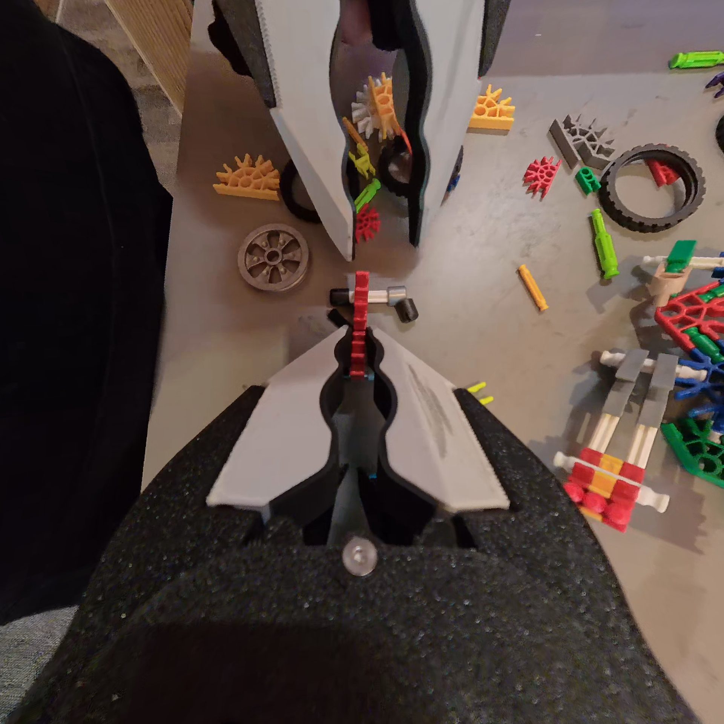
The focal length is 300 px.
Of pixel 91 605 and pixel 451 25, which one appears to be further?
pixel 451 25

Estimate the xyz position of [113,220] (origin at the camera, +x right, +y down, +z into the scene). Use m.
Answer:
(-0.115, -0.065, 0.140)

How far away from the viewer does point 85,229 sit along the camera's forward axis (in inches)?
4.98

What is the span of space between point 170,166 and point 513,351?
1.692 m

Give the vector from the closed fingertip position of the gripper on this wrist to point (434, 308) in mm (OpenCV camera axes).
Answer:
(37, -13, 5)

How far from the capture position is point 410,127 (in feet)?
0.392

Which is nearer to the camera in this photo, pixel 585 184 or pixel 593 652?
pixel 593 652

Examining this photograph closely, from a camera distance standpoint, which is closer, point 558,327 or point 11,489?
point 11,489

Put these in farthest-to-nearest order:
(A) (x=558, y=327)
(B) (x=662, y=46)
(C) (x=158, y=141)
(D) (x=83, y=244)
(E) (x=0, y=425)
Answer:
(C) (x=158, y=141) → (B) (x=662, y=46) → (A) (x=558, y=327) → (D) (x=83, y=244) → (E) (x=0, y=425)

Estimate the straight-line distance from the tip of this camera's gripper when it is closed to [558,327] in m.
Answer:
0.097

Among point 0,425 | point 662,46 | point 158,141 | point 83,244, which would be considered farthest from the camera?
point 158,141

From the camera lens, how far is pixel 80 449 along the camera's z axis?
123mm

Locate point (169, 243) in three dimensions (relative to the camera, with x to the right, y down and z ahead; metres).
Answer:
(-0.110, -0.068, 0.174)

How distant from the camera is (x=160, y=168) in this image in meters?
1.319

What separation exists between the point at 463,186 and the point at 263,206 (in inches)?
4.46

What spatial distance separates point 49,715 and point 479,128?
250 millimetres

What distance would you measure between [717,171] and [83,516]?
0.349 meters

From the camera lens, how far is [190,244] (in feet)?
0.567

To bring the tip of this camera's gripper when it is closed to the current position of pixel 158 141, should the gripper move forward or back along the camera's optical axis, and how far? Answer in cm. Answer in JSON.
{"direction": "forward", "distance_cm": 118.1}

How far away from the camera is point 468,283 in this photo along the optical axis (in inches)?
6.24

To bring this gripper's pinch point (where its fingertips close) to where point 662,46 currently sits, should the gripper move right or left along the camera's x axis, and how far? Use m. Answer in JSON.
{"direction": "right", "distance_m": 0.174}

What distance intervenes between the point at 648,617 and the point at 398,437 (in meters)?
0.146

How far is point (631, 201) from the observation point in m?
0.160

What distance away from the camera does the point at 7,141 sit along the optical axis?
0.103 metres

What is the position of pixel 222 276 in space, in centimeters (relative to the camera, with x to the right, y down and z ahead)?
(-7.7, -4.7, 16.8)

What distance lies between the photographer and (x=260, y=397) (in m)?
0.091

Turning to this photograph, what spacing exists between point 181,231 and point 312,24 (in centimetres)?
12.5
